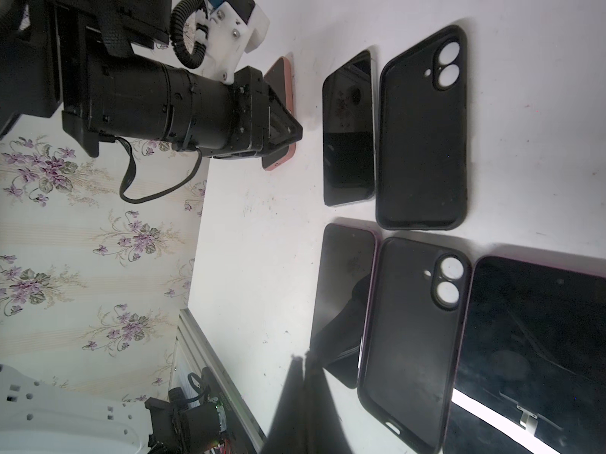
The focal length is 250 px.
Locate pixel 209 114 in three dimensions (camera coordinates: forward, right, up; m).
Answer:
(0.213, -0.079, 0.089)

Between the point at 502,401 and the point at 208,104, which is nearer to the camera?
the point at 502,401

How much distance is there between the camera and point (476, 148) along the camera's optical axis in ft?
0.629

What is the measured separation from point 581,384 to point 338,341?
17.3 centimetres

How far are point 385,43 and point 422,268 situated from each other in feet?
0.698

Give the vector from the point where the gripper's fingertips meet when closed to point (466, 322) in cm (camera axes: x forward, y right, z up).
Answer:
(8.7, 11.6, -1.3)

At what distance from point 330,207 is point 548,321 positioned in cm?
19.9

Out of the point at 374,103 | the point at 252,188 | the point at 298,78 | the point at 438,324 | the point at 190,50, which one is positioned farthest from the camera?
the point at 252,188

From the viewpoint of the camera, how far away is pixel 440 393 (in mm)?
193

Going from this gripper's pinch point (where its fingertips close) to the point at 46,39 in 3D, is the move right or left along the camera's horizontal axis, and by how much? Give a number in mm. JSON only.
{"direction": "left", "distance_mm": 144}

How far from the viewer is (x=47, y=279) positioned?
0.512 metres

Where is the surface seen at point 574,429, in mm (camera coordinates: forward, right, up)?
(141, 148, -103)

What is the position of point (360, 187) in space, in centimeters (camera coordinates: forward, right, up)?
(26.0, 5.8, 3.8)

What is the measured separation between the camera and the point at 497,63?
0.607 feet

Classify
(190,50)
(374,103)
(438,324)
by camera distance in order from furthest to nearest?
1. (374,103)
2. (190,50)
3. (438,324)

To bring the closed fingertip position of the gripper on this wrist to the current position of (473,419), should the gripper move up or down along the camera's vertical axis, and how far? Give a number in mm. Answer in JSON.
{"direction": "down", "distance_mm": 73}

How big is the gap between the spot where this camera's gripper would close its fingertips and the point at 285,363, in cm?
27.2

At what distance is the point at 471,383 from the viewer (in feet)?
0.584

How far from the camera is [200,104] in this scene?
0.206 m

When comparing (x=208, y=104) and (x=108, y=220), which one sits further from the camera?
(x=108, y=220)

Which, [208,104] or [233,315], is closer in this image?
[208,104]

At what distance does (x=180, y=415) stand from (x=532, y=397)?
467 millimetres

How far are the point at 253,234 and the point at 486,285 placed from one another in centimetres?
32.6

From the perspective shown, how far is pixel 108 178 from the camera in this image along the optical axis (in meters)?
0.543

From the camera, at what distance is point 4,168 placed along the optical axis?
1.469 feet

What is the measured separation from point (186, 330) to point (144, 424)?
29.5 centimetres

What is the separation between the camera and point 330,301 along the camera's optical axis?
0.278m
